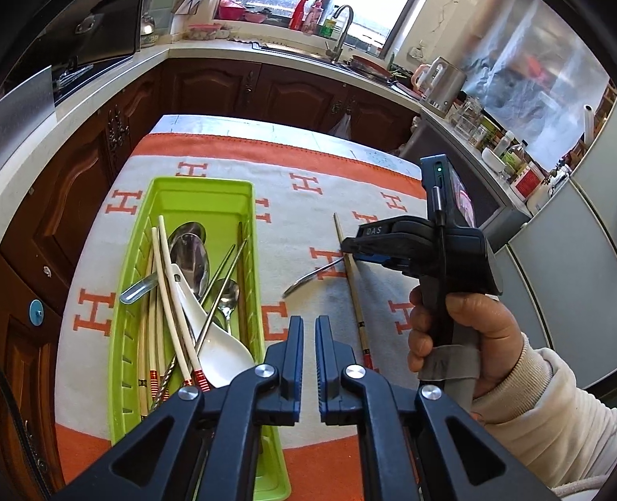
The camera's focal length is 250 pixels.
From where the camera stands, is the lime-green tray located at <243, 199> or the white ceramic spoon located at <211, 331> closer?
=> white ceramic spoon
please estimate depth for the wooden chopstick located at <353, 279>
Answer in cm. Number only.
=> 28.6
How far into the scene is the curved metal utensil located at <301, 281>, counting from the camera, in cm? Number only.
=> 26.4
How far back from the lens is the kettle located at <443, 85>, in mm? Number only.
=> 861
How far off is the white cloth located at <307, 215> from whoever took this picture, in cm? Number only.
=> 33.3
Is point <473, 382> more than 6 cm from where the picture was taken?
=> yes
